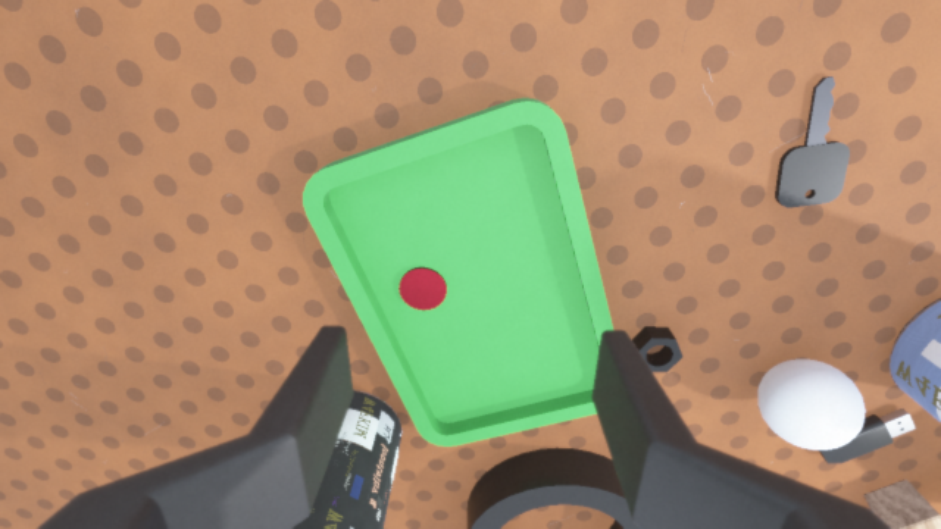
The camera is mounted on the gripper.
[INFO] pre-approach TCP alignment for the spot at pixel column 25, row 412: left 24.5 centimetres; down 12.2 centimetres
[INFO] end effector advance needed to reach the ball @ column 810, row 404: 8.1 centimetres
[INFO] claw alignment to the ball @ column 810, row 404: right 14.3 centimetres; down 8.0 centimetres
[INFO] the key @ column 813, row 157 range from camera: 18.2 centimetres
